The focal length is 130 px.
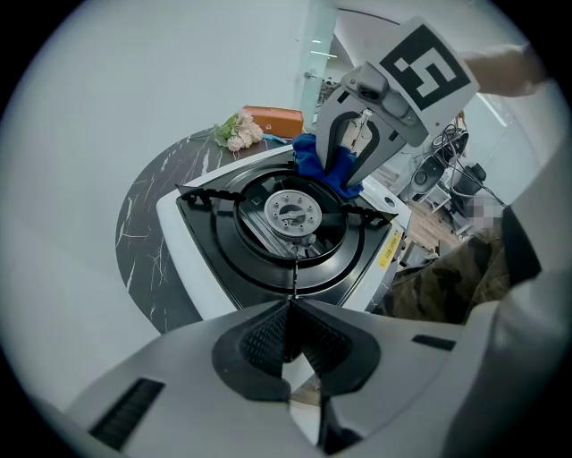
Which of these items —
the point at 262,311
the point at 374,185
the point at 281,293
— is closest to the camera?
the point at 262,311

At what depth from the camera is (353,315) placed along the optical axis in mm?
72

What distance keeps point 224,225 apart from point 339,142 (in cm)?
18.3

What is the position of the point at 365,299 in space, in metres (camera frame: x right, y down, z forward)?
(0.074, 0.067, 0.114)

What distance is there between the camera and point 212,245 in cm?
11.9

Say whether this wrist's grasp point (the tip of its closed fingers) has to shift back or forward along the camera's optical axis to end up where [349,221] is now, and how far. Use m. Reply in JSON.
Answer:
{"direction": "forward", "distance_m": 0.049}

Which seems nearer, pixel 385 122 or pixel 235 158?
pixel 385 122

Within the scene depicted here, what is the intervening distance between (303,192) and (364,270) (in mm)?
116

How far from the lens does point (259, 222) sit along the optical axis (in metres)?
0.144

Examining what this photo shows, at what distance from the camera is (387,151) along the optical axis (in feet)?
0.396

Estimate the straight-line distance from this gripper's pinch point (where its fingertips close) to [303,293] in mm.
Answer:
7

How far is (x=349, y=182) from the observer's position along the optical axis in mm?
165

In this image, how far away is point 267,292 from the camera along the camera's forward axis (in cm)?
10.6

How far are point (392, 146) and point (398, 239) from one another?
0.122m

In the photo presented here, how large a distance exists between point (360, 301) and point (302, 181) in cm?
16.4

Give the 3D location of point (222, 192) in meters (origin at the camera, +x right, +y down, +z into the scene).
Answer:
(-0.073, -0.042, 0.136)

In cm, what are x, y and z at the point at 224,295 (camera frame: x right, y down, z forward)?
(-5.3, 5.4, 10.0)

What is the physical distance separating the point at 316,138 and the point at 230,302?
201 mm

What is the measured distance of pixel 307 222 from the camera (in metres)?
0.152

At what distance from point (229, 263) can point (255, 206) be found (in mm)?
72

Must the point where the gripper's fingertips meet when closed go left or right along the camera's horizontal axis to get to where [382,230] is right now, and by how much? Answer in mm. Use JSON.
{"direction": "right", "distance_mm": 120}

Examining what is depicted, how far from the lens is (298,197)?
168 mm

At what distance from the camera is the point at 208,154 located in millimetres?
340

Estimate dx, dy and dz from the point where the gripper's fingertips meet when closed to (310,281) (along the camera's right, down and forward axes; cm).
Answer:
(1.2, -0.8, 0.7)

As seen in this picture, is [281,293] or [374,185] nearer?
[281,293]

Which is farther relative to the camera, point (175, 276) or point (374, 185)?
point (374, 185)

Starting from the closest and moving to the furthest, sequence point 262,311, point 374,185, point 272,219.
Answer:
1. point 262,311
2. point 272,219
3. point 374,185
